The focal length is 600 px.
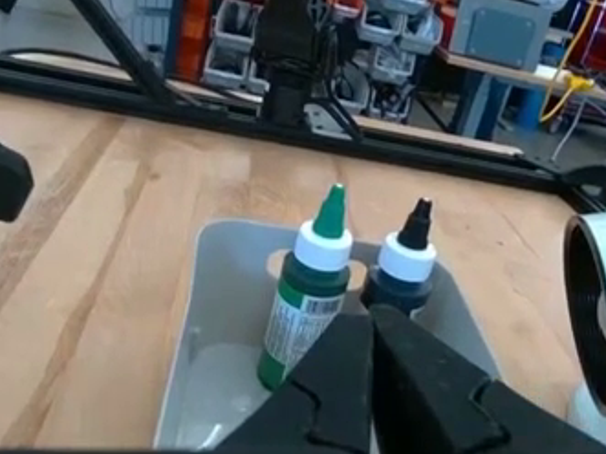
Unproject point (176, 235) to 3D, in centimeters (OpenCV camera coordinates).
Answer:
(-9.7, 0.6, 45.9)

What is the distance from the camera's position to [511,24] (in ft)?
6.966

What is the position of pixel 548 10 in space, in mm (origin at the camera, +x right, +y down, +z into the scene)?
(884, -780, 2109)

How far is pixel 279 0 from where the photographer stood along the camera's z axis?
59.4 centimetres

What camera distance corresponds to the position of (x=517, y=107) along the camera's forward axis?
353.1 centimetres

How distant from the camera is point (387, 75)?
2.149 meters

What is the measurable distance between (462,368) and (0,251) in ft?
1.250

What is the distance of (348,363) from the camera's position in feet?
0.262

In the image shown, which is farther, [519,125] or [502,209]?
[519,125]

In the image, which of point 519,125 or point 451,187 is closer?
point 451,187

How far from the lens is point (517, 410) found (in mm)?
66

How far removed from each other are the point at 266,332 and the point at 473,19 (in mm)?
2081

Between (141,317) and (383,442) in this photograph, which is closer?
(383,442)

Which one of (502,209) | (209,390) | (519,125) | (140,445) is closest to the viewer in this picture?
(140,445)

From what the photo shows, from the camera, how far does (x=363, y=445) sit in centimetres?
6.0

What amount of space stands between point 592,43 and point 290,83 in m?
3.479

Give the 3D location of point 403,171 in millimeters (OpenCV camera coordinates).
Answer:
(120, -67, 705)

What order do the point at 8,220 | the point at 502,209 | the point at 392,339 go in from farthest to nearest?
the point at 502,209, the point at 8,220, the point at 392,339

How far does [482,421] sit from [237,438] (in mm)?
26

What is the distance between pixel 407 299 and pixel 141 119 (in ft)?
1.500

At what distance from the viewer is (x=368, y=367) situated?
3.10 inches

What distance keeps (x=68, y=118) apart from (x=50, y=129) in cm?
3.9

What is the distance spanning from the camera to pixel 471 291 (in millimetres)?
482
